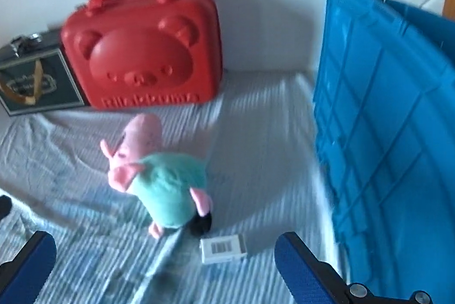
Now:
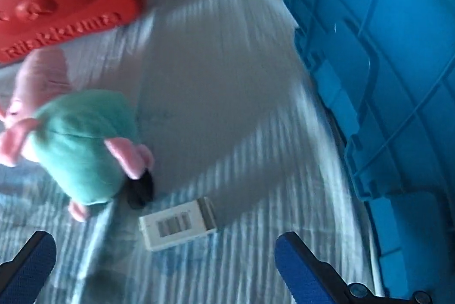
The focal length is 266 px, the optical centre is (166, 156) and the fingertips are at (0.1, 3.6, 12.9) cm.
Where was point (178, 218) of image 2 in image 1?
[224, 243]
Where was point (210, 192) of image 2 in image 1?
[246, 232]
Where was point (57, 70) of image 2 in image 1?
[156, 133]
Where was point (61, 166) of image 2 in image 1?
[156, 199]
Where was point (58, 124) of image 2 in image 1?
[160, 172]
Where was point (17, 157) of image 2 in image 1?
[127, 187]
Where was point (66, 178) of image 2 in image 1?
[156, 207]
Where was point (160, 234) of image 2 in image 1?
[212, 251]
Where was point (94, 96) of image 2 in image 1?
[184, 158]
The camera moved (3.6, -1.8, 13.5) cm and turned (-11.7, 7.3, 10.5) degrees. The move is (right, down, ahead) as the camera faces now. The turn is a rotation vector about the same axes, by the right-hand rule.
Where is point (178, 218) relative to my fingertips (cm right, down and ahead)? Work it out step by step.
In image 1: (224, 243)
Lens distortion: too large to triangulate
Estimated depth: about 21.0 cm
Right of the camera = (x - centre x) * depth / focal length = (178 - 166) * 21.0 / 266 = 0.9 cm
Down from the camera = (y - centre y) * depth / focal length = (218 - 156) * 21.0 / 266 = 4.9 cm
From the fingertips = (right, down, depth) - fingertips = (0.9, 4.9, 21.0) - (0.1, 3.6, 12.9) = (0.8, 1.3, 8.1) cm
Between the fingers? no
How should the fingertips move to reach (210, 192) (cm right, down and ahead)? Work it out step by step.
In image 1: (246, 232)
Lens distortion: too large to triangulate
Estimated depth: about 24.5 cm
Right of the camera = (x - centre x) * depth / focal length = (210 - 166) * 24.5 / 266 = 4.1 cm
Down from the camera = (y - centre y) * depth / focal length = (192 - 156) * 24.5 / 266 = 3.3 cm
From the fingertips = (right, down, depth) - fingertips = (4.1, 3.3, 24.5) - (0.1, 3.6, 12.9) = (4.0, -0.3, 11.6) cm
Between the fingers? no
